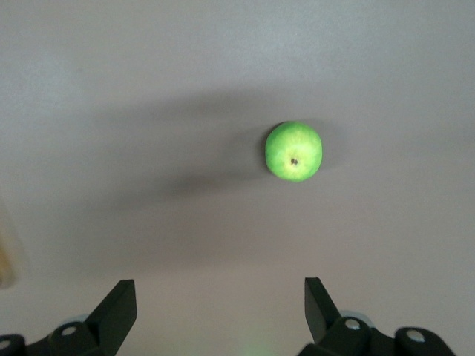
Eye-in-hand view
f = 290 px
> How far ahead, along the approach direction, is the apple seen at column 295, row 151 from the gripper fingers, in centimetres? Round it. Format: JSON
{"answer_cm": 21}
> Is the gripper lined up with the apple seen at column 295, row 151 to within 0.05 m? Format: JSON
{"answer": false}
